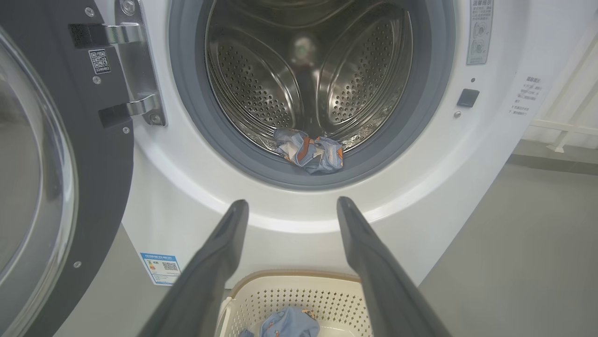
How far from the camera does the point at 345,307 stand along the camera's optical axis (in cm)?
44.2

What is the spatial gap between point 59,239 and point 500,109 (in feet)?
1.601

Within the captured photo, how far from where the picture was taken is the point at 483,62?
0.844ft

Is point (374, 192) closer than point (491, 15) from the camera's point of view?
No

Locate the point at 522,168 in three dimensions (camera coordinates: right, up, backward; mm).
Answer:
(1056, -19, -1047)

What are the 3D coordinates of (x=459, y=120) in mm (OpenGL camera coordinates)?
(211, 57, -297)

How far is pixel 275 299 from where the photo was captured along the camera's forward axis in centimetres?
43.9

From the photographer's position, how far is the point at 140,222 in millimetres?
366

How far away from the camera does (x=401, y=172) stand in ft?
1.128

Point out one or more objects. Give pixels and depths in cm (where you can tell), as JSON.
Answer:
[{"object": "drum", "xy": [308, 75]}, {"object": "grey gasket", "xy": [224, 136], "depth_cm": 30.2}]

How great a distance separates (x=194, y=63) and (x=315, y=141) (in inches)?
7.37

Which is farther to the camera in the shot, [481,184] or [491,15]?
[481,184]

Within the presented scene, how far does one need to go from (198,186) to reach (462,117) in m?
0.376

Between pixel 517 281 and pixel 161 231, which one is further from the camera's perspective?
pixel 517 281

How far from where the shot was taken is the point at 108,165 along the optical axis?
0.230 metres

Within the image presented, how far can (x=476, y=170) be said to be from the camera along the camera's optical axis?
1.060ft

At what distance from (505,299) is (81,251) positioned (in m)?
0.816

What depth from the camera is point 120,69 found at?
225 millimetres
